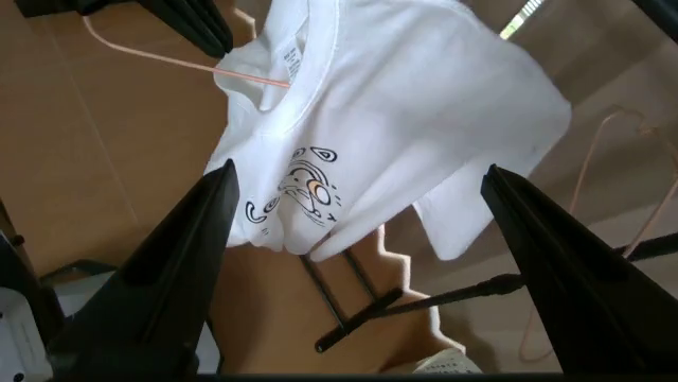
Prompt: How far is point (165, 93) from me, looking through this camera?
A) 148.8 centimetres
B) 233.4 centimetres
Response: A) 148.8 centimetres

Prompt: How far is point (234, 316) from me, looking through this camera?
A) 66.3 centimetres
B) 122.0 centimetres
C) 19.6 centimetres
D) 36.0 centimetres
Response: B) 122.0 centimetres

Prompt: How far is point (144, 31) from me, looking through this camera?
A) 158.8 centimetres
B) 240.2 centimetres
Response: A) 158.8 centimetres

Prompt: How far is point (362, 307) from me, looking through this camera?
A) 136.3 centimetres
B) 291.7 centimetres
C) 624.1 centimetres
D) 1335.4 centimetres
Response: A) 136.3 centimetres

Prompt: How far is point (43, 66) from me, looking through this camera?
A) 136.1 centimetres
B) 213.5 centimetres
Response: A) 136.1 centimetres

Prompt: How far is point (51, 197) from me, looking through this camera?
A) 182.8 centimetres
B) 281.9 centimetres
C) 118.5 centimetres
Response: C) 118.5 centimetres

